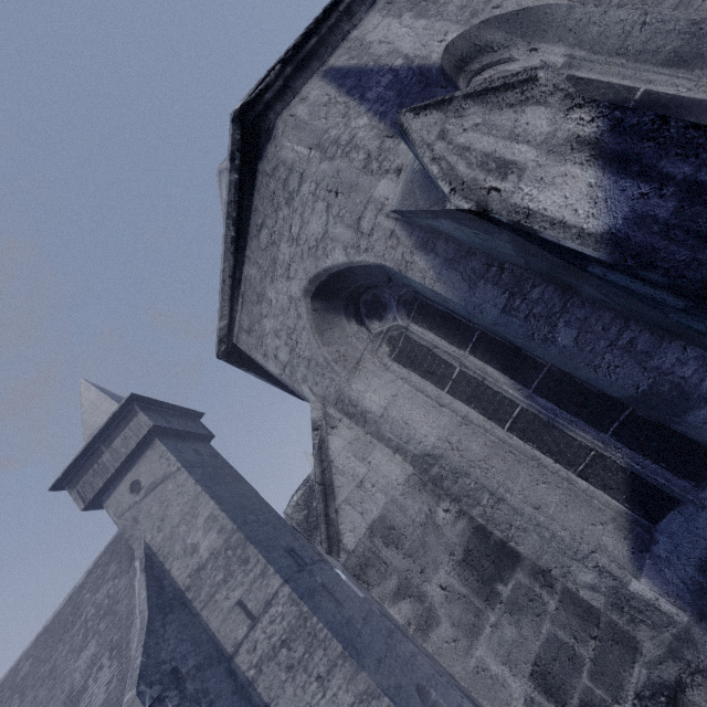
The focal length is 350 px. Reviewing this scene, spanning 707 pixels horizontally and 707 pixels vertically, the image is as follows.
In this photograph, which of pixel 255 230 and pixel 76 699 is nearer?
pixel 255 230

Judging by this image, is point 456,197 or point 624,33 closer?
point 456,197

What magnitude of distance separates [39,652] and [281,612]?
10013 millimetres

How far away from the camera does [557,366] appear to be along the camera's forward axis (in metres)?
2.91

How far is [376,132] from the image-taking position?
10.4 feet

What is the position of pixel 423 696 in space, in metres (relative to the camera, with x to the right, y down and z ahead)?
(2.11, 10.34, 10.66)

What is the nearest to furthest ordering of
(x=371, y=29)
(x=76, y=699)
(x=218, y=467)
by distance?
1. (x=371, y=29)
2. (x=76, y=699)
3. (x=218, y=467)

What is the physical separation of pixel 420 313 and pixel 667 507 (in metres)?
2.51

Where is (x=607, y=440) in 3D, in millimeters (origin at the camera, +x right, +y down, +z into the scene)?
(2069, 708, 2885)

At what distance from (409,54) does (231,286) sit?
3034mm

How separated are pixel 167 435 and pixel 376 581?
1346cm

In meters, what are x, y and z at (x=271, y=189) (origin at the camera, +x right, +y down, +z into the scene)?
(-0.85, -1.70, 3.67)

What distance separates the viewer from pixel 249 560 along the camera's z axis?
1102 cm

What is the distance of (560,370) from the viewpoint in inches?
117

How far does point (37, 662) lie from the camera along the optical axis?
40.8 ft

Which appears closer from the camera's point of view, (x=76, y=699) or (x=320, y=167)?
(x=320, y=167)

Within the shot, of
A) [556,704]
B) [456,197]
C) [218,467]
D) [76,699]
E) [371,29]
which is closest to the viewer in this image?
[456,197]

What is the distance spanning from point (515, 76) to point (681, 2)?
275 centimetres

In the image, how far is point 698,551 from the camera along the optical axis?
2545mm

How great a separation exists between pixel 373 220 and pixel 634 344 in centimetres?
211

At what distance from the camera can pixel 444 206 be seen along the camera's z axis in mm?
1737

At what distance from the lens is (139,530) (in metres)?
12.3

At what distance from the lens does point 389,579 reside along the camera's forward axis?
3043mm
